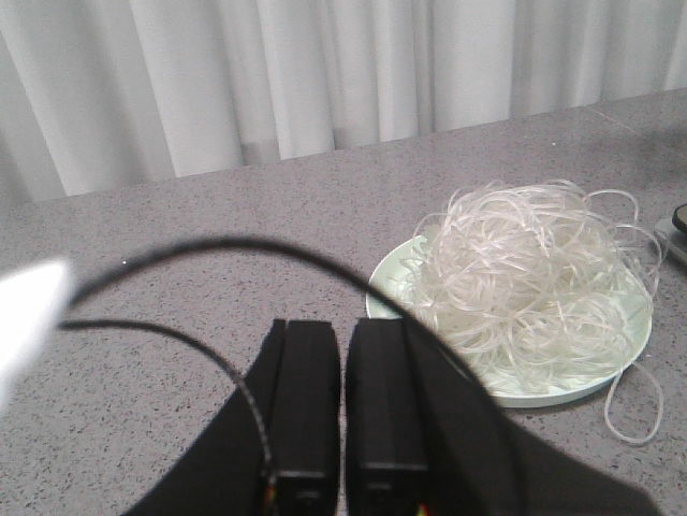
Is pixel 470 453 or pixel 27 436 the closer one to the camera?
pixel 470 453

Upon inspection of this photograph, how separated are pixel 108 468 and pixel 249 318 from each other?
136 millimetres

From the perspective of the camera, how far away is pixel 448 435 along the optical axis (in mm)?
73

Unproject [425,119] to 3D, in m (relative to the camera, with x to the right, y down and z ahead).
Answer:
(0.108, -0.151, 0.698)

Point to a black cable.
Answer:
(218, 244)

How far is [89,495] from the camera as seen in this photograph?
29.1 cm

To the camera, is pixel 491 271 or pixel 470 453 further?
pixel 491 271

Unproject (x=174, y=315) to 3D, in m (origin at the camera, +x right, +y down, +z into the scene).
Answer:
(-0.134, 0.064, 0.417)

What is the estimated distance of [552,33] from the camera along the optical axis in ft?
2.219

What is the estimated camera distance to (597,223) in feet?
1.097

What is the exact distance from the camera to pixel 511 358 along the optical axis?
309mm

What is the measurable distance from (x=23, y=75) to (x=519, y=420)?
0.578 meters

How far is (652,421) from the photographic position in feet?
0.949

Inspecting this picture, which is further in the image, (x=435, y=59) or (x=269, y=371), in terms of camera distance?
(x=435, y=59)

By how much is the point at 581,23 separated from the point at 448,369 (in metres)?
0.689

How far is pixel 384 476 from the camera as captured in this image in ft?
0.248

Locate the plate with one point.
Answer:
(392,285)

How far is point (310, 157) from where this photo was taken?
654 millimetres

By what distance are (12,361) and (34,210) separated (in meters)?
0.276
